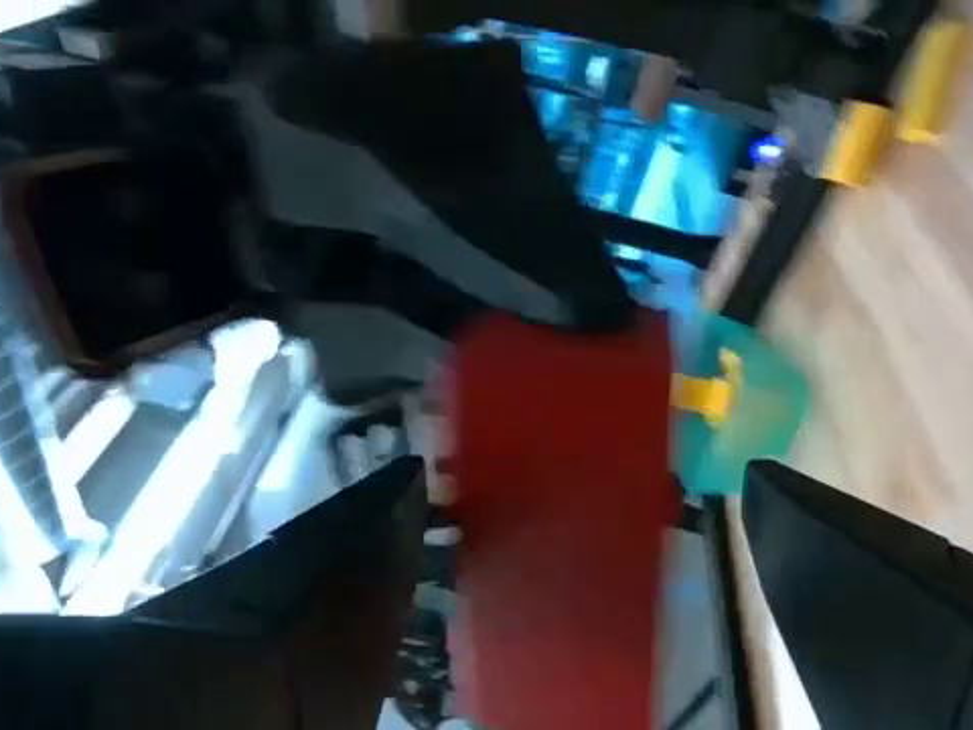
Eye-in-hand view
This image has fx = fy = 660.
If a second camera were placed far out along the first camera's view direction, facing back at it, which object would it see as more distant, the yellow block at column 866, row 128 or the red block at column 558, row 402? The red block.
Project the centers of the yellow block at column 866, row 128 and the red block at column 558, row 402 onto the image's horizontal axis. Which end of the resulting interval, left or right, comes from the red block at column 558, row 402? Left.
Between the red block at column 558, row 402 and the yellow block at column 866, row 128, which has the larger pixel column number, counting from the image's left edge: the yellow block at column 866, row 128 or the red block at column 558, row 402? The yellow block.
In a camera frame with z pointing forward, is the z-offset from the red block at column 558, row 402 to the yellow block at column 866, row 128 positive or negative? Positive.
